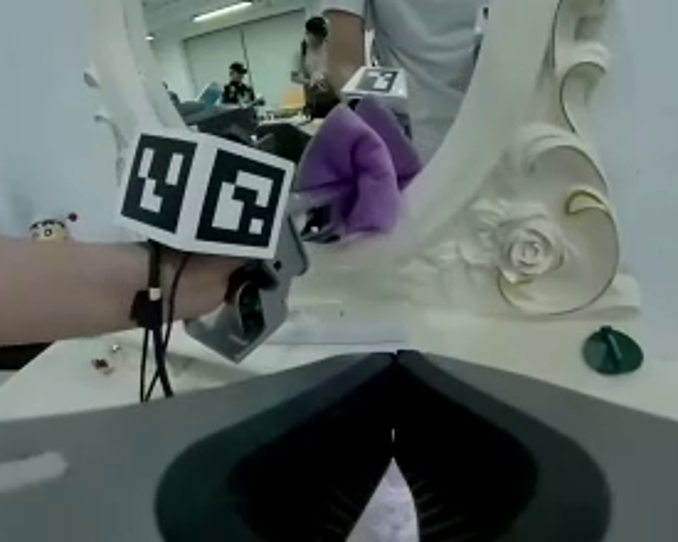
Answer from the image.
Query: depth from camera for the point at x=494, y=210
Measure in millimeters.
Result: Roughly 310 mm.
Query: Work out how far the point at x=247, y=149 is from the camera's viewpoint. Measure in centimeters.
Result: Its depth is about 20.9 cm.
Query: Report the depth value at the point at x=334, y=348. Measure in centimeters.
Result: It's roughly 40.7 cm from the lens.
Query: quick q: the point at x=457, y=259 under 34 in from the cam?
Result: yes
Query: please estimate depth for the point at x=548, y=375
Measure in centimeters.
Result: Estimated at 31.5 cm.
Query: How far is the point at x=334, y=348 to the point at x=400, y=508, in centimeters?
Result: Somewhere around 17.1 cm.
